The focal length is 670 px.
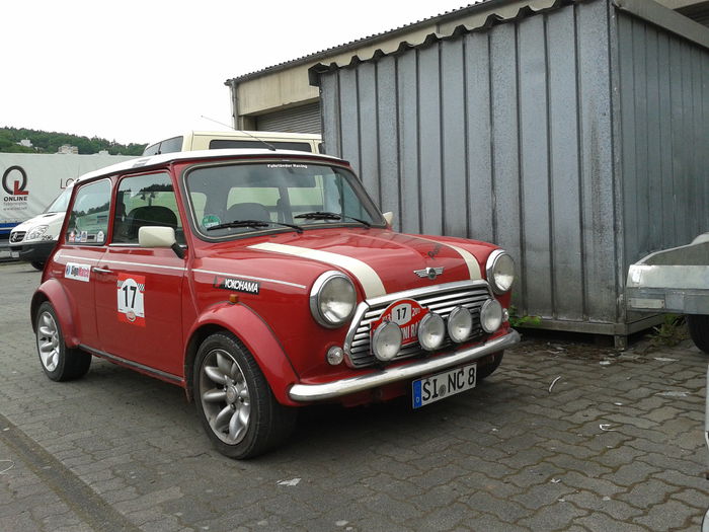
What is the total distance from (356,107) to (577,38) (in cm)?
249

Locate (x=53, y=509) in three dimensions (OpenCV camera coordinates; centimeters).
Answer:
(-141, 114, 315)

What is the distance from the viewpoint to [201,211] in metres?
4.06

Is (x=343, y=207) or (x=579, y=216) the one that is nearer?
(x=343, y=207)

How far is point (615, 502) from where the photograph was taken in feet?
9.54

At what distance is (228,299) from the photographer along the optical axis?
11.8 ft

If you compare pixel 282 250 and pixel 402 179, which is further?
pixel 402 179

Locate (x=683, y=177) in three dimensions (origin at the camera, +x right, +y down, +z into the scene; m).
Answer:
(3.11, -0.83, 6.35)

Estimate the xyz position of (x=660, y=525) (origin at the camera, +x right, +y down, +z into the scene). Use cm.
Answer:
(123, 104, 269)

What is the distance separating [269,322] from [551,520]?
5.14ft

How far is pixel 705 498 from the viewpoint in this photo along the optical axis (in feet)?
9.50

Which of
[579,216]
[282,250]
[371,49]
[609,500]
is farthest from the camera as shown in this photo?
[371,49]

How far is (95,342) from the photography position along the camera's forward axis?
15.8 ft

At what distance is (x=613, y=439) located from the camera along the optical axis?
12.0 feet

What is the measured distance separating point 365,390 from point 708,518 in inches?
67.4

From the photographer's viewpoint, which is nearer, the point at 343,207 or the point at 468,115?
the point at 343,207

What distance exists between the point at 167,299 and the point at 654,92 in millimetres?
4523

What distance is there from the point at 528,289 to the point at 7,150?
28.1m

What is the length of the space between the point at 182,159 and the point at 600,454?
2.94 metres

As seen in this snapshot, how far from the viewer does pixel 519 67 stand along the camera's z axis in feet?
19.2

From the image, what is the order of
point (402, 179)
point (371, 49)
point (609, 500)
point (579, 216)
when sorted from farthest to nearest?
1. point (371, 49)
2. point (402, 179)
3. point (579, 216)
4. point (609, 500)

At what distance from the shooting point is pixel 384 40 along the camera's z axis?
15500 millimetres

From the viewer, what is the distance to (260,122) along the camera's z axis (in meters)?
20.7
